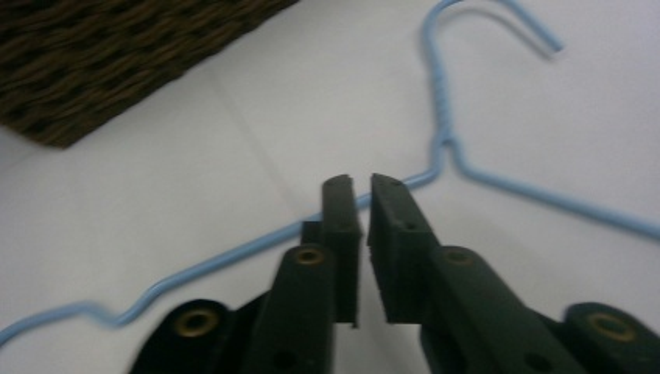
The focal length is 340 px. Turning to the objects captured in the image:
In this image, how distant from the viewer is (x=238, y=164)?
16.5 centimetres

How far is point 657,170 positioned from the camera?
0.418ft

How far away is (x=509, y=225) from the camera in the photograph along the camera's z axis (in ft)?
0.425

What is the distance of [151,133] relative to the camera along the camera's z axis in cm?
18.4

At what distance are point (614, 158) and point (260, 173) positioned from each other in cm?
14.7

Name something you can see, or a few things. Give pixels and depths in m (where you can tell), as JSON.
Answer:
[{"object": "hanger", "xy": [447, 136]}, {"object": "basket", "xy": [94, 53], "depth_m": 0.166}]

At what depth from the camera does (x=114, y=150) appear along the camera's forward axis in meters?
0.184

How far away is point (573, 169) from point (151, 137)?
7.90 inches

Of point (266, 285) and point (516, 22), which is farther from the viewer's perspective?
point (516, 22)

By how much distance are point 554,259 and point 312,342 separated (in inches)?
4.36

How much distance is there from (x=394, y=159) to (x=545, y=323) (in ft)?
0.320

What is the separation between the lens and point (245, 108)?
0.179 m

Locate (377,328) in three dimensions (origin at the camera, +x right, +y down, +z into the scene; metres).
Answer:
(0.018, 0.052, 0.124)

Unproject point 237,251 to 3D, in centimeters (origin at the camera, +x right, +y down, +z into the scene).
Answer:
(-4.0, 2.8, 14.6)

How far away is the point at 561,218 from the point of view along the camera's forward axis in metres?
0.127

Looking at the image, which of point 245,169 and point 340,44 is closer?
point 245,169

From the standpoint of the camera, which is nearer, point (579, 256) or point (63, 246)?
point (579, 256)

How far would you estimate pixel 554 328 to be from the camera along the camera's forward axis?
0.194ft
